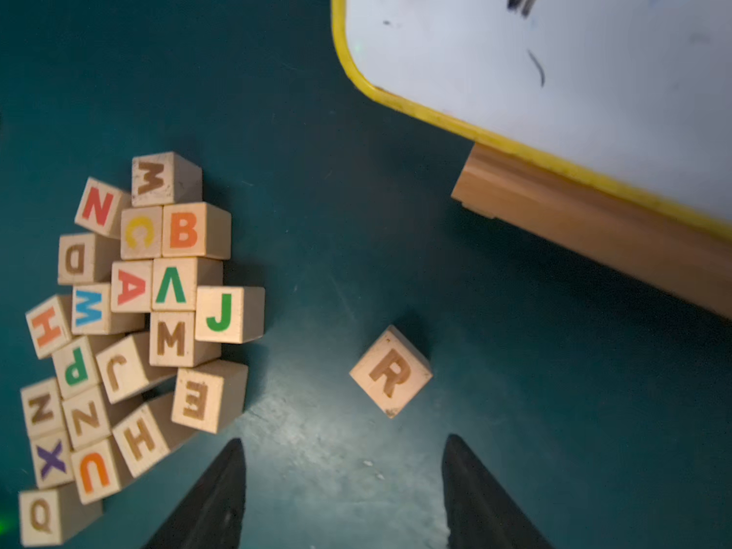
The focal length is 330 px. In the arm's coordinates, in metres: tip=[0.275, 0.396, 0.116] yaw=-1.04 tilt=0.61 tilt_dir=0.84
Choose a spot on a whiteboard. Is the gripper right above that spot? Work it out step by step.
Whiteboard: pixel (627, 102)
Spot straight below the gripper: (374, 407)
Gap right in the picture ≈ 0.094 m
Gap up in the picture ≈ 0.112 m
Picture right, in the arm's axes = (cos(yaw), sin(yaw)) = (cos(-1.04), sin(-1.04)) = (0.506, -0.862)
Picture up, in the arm's axes = (-sin(yaw), cos(yaw)) = (0.862, 0.506)
Move = gap right · picture right + gap up · picture up = 0.094 · (0.506, -0.862) + 0.112 · (0.862, 0.506) = (0.144, -0.024) m
New position = tip + move = (0.275, 0.396) + (0.144, -0.024) = (0.419, 0.372) m
Length of the move = √(0.144² + (-0.024)²) = 0.146 m
Lined up (within 0.02 m)? 0.146 ≥ 0.02, so no
